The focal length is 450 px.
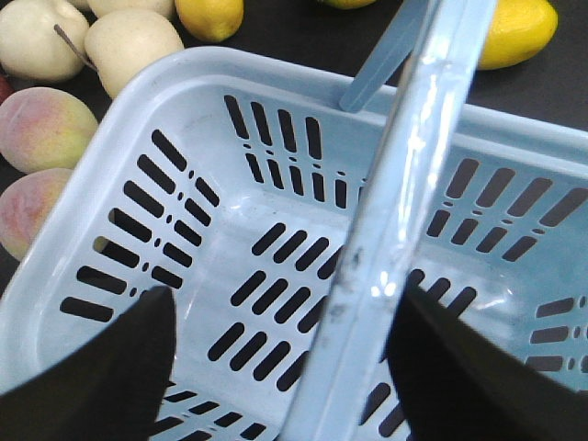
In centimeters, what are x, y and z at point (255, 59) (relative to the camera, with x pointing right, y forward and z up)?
(-1.4, 23.6, 7.4)

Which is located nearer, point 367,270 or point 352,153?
point 367,270

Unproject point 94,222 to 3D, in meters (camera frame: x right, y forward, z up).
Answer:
(-0.096, 0.232, -0.011)

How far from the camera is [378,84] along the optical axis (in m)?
0.201

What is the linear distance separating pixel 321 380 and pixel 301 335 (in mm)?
248

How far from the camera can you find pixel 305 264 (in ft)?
1.136

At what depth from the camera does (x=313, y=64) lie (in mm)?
414

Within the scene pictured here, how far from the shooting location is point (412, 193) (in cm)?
9.7

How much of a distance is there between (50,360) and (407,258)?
7.57 inches

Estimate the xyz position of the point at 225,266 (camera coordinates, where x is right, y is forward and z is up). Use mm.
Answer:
(-45, 355, -51)

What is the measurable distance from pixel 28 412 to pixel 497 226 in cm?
26.9

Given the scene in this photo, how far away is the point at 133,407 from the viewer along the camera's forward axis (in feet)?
0.300

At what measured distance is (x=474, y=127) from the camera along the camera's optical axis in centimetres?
21.1

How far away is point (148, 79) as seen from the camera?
240 mm

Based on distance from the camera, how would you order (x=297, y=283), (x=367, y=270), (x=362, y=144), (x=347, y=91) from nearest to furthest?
(x=367, y=270) < (x=347, y=91) < (x=362, y=144) < (x=297, y=283)

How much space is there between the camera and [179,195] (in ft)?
1.015

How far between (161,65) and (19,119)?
18.5 centimetres

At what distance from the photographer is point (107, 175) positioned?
234 mm

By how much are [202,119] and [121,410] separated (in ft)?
0.694

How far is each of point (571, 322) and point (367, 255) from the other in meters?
0.223

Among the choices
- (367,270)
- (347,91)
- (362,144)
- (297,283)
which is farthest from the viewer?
(297,283)

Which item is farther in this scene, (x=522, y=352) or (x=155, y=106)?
(x=522, y=352)

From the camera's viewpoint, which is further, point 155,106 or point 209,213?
point 209,213
